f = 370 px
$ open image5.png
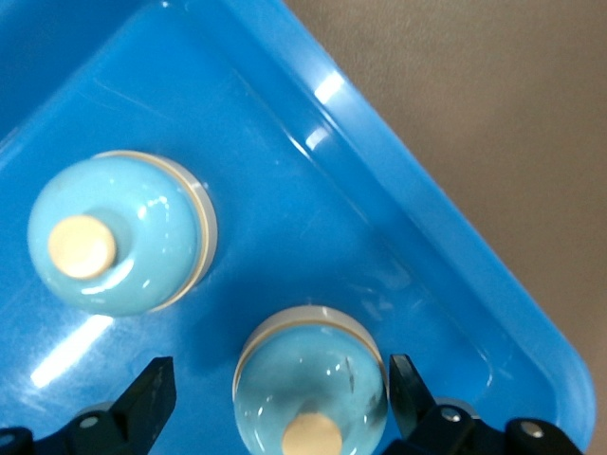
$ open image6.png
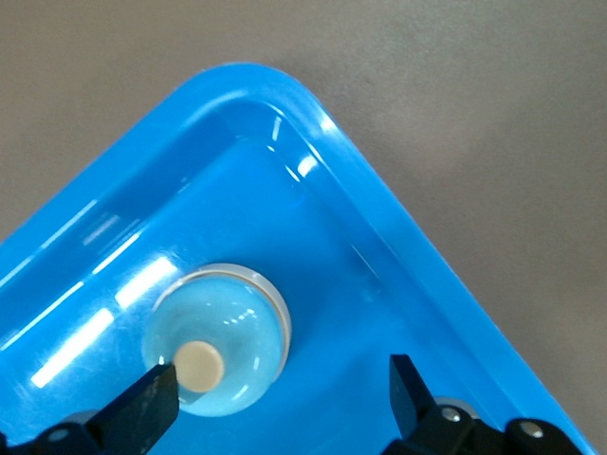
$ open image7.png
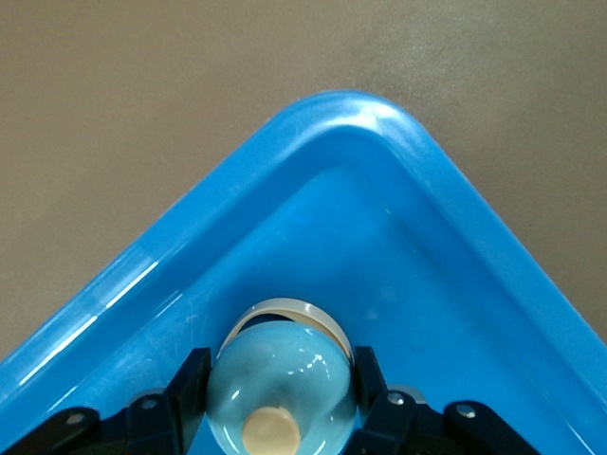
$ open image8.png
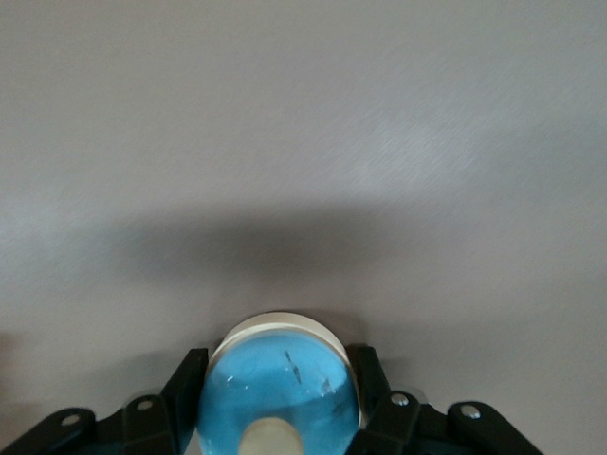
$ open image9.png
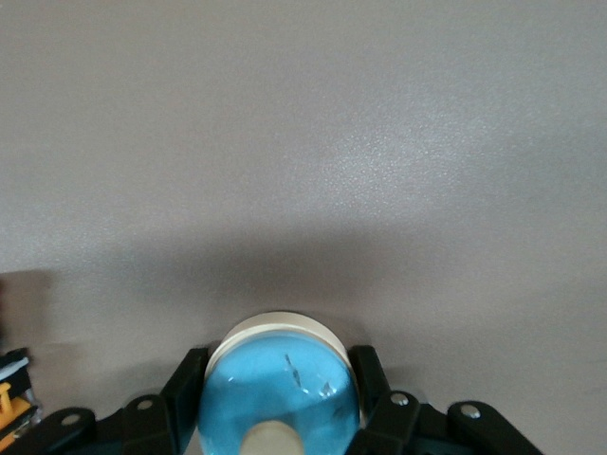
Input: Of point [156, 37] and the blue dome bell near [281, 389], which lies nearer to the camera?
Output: The blue dome bell near [281, 389].
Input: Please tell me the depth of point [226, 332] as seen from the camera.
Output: About 0.154 meters.
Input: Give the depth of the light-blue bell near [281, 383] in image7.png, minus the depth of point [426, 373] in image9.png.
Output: -0.026 meters.
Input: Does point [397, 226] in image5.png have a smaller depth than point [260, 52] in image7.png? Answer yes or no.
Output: Yes.
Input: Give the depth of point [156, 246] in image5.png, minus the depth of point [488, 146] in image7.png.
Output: -0.033 meters.
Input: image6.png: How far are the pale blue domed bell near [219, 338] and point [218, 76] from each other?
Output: About 0.099 meters.
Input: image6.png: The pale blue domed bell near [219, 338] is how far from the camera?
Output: About 0.143 meters.
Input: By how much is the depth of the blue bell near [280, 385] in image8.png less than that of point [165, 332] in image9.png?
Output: 0.029 meters.
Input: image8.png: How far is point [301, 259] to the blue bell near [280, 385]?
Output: About 0.049 meters.
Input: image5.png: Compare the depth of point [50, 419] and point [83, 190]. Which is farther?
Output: Point [50, 419].
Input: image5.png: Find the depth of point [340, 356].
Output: About 0.132 meters.
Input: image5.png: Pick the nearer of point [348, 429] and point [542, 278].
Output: Point [348, 429].
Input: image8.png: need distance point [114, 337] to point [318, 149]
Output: About 0.121 meters.
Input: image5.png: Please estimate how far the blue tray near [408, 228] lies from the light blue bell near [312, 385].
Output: About 0.065 meters.
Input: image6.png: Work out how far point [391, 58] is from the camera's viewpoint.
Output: About 0.166 meters.
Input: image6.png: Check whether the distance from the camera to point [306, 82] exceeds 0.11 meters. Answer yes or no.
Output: Yes.
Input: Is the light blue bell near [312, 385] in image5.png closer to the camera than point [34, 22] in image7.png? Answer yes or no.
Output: Yes.
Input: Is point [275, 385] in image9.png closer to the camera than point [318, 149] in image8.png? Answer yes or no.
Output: Yes.
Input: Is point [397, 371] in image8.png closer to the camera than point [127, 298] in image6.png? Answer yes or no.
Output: Yes.
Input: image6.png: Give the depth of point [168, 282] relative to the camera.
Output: About 0.177 meters.
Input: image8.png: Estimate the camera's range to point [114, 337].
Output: About 0.161 meters.
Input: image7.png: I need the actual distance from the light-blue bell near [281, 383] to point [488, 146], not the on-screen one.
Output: About 0.129 meters.
